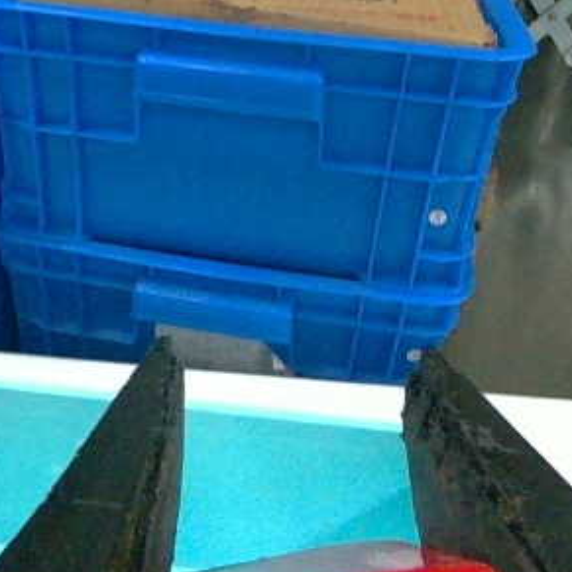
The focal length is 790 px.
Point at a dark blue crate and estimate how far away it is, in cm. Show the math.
Pixel: (93, 299)
Edges: (12, 288), (430, 346)
Size in the image = sqrt((430 - 12)^2 + (346 - 288)^2) = 422 px
Real size ≈ 28.8 cm
Depth = focal length * real size / size in the image = 790 * 28.8 / 422 = 53.9 cm
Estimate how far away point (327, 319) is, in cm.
51.3
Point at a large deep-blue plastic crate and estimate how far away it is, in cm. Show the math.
Pixel: (258, 146)
Edges: (6, 164), (514, 93)
Size in the image = sqrt((514 - 6)^2 + (164 - 93)^2) = 513 px
Real size ≈ 31.0 cm
Depth = focal length * real size / size in the image = 790 * 31.0 / 513 = 47.7 cm
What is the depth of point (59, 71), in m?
0.46
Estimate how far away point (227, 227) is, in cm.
50.3
